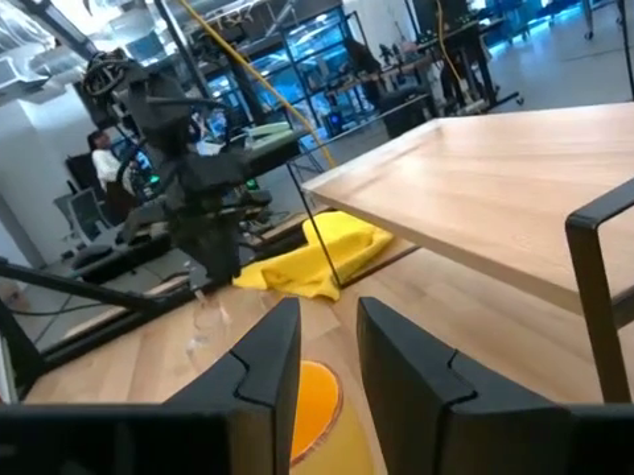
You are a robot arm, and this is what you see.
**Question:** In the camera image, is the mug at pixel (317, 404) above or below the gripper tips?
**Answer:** below

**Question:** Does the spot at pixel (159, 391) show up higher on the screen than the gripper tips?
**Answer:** no

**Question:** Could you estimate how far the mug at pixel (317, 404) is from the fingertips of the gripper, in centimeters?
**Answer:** 14.2 cm

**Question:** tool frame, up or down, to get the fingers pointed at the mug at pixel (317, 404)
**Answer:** down

